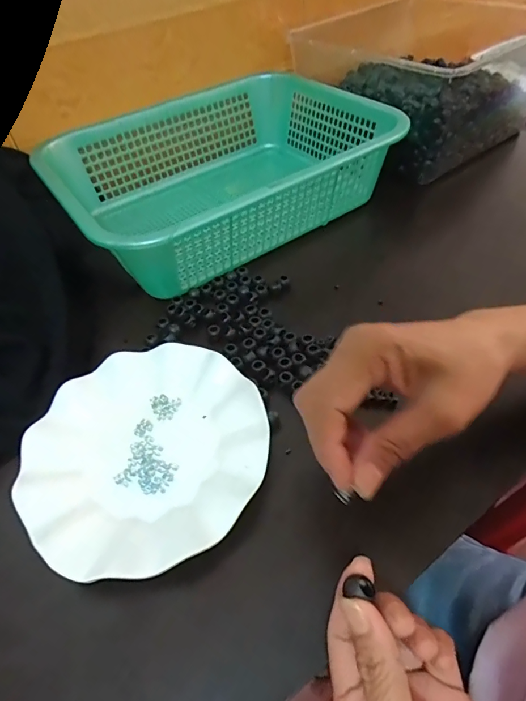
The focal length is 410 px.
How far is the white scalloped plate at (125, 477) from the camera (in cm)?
32.4
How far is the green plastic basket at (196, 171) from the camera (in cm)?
52.2
